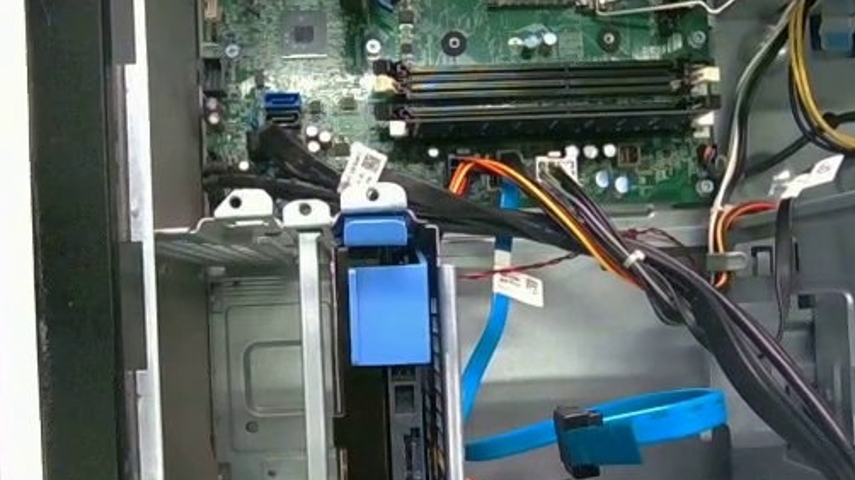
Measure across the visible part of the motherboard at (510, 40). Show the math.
True size ≈ 24.3 cm
Edges: (203, 40), (707, 40)
Size in the image = 707 - 203 = 504 px
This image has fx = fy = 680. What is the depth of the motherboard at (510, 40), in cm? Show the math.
Depth = focal length * true size / size in the image = 680 * 24.3 / 504 = 32.8 cm
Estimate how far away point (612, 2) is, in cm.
32.1
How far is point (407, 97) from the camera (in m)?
0.31
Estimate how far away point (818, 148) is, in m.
0.34
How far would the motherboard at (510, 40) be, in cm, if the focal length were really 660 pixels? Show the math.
Depth = focal length * true size / size in the image = 660 * 24.3 / 504 = 31.8 cm
